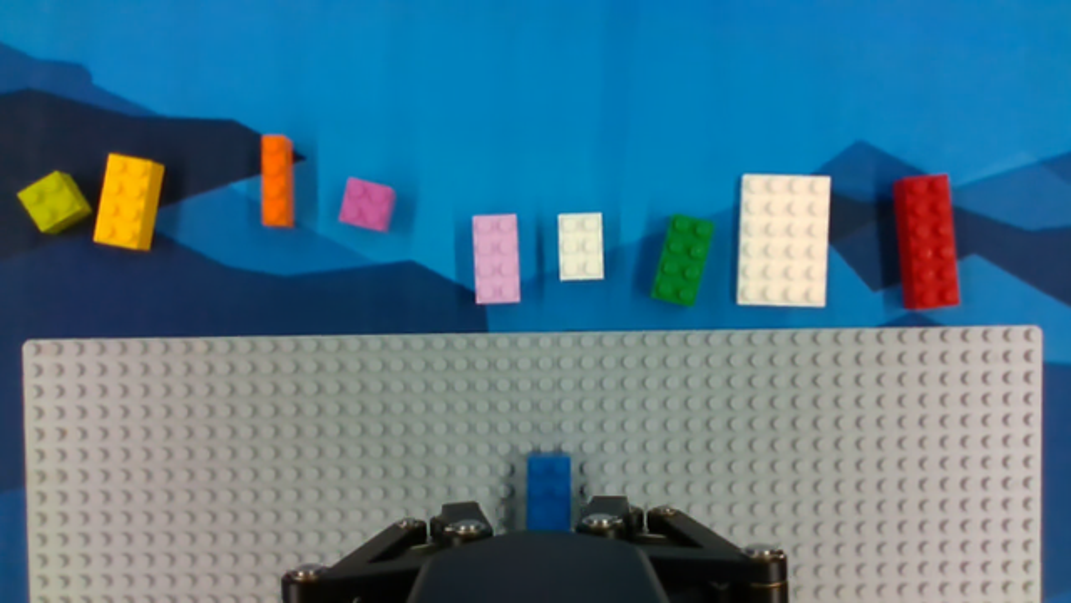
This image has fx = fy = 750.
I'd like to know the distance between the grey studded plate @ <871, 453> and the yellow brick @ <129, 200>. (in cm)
29.1 centimeters or so.
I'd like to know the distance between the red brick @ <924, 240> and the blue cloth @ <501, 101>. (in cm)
16.5 centimeters or so.
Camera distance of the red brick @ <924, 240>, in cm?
Maybe 27.9 centimeters.
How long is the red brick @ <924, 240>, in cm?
About 4.8 centimeters.
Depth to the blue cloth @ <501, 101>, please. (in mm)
286 millimeters, roughly.
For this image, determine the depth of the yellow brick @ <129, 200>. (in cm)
About 27.7 centimeters.
